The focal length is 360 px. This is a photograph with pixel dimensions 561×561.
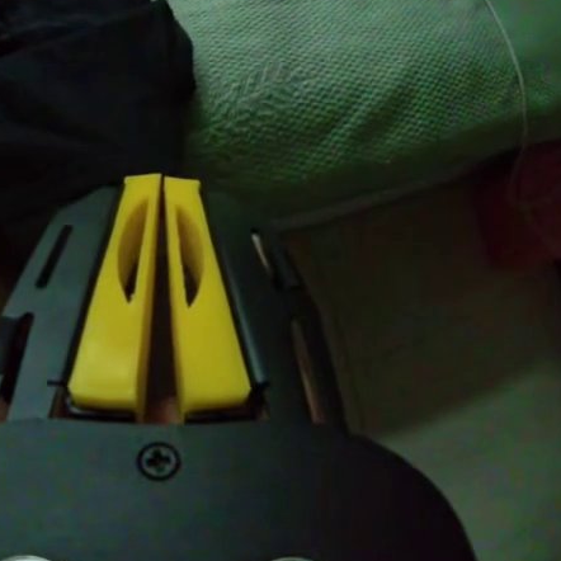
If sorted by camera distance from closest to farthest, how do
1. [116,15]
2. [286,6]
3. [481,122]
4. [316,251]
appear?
[116,15] → [286,6] → [481,122] → [316,251]

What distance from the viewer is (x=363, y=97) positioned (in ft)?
1.196

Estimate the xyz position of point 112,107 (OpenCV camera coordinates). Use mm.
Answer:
(-162, -170, 295)

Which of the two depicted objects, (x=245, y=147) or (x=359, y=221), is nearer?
(x=245, y=147)

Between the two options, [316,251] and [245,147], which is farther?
[316,251]

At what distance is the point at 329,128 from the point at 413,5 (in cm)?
24.0

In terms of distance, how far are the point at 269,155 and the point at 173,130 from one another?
10.4cm

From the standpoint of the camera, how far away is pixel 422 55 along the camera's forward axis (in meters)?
0.373

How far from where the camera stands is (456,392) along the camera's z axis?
92.5cm

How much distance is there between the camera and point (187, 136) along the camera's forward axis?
1.054 ft

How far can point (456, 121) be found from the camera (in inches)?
15.73

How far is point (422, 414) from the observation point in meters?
0.903

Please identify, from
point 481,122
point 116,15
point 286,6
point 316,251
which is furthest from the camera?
point 316,251

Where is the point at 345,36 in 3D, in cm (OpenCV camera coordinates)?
(9.5, -28.0, 36.5)

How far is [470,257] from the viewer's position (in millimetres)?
980

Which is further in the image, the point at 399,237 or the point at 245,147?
the point at 399,237

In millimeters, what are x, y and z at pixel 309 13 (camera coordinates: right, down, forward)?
(56, -321, 367)

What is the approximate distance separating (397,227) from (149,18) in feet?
2.675

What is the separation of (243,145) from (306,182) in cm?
8.3

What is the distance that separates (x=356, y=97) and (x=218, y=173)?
177 millimetres

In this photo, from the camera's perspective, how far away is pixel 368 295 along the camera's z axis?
922 millimetres

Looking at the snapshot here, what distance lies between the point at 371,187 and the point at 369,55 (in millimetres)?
156

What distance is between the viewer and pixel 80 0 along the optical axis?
12.22 inches
